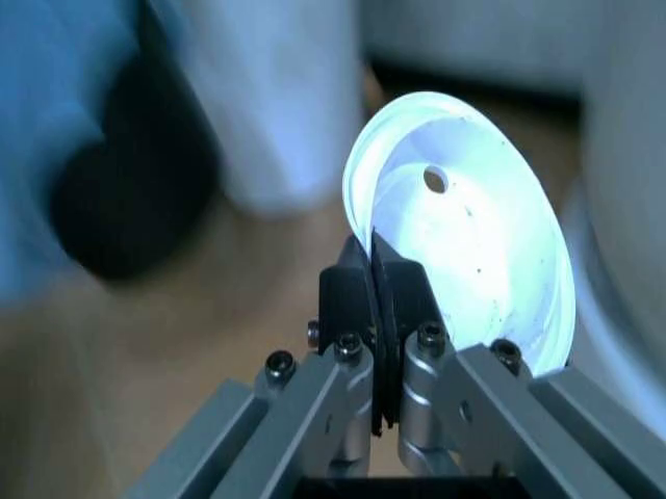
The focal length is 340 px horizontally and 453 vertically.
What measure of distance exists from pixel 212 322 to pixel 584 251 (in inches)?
19.03

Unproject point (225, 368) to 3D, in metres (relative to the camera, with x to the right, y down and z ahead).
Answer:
(-0.145, 0.121, 0.468)

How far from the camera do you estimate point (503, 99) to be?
0.73 m

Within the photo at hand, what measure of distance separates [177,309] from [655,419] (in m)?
0.59

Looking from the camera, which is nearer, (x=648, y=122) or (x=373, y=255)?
(x=373, y=255)

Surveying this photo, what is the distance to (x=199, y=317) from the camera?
539mm

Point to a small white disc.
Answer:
[463,222]

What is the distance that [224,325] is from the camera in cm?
51.6

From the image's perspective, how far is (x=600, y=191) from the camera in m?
0.27

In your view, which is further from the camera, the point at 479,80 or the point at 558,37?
the point at 479,80

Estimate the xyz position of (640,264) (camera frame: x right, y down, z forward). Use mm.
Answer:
(219, 6, 231)

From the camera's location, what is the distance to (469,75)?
76.9 cm

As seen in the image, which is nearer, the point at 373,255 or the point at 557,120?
the point at 373,255

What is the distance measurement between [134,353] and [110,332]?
0.08m

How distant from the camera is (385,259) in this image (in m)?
0.12

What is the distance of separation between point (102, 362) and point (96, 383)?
0.03 m

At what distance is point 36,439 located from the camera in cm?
46.6

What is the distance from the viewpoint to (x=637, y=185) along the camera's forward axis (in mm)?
219
